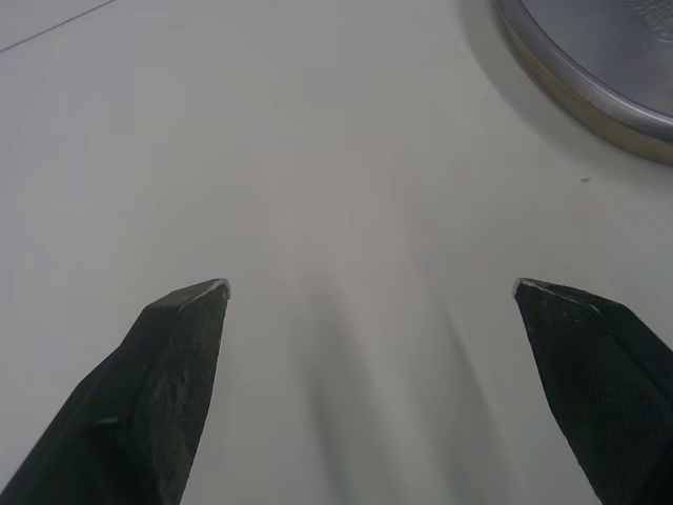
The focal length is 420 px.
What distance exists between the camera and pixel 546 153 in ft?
0.466

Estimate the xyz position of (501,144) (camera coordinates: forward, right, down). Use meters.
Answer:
(0.144, 0.056, -0.037)

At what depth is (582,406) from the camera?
0.241 ft

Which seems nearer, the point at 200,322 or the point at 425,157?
the point at 200,322

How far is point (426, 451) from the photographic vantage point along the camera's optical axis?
0.116 metres

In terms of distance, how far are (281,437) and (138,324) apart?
7.0 centimetres

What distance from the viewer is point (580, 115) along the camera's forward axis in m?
0.145

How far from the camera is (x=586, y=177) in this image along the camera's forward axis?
5.35 inches

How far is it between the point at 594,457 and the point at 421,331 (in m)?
0.061

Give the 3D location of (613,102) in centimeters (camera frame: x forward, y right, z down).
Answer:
(13.1, 8.7, -4.7)

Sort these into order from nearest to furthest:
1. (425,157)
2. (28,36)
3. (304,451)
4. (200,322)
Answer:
(200,322)
(304,451)
(425,157)
(28,36)

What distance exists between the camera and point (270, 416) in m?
0.125

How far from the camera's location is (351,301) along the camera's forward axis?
0.135 metres

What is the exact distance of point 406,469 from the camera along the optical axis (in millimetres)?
115

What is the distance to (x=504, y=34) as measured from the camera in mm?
164

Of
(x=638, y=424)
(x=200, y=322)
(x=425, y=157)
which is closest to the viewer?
(x=638, y=424)

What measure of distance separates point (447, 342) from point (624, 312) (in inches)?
2.28

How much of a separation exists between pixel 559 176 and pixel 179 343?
0.127 meters

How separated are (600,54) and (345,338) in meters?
0.134

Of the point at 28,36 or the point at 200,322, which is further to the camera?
the point at 28,36

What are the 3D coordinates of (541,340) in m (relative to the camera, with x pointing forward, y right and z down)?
(0.088, 0.043, 0.019)

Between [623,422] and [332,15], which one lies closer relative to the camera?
[623,422]

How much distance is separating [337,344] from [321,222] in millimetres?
43
